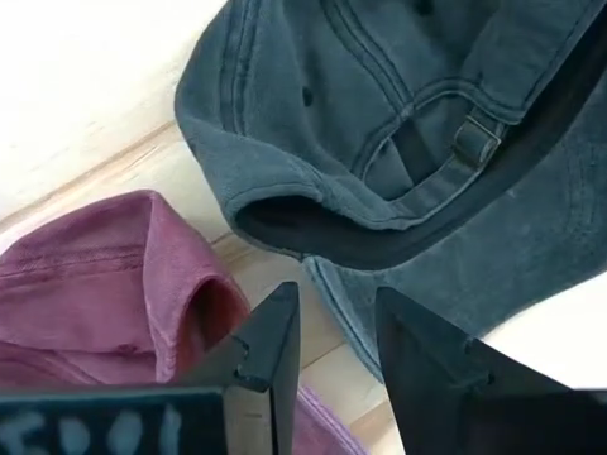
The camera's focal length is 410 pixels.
Looking down the gripper's axis, the fingertips are behind the maroon hat at column 63, row 303 by 5.0 cm.
In the camera picture, the jaws need to travel toward the maroon hat at column 63, row 303 by going down.
The left/right displacement of the maroon hat at column 63, row 303 relative to the tool tip is 11.0 cm to the left.
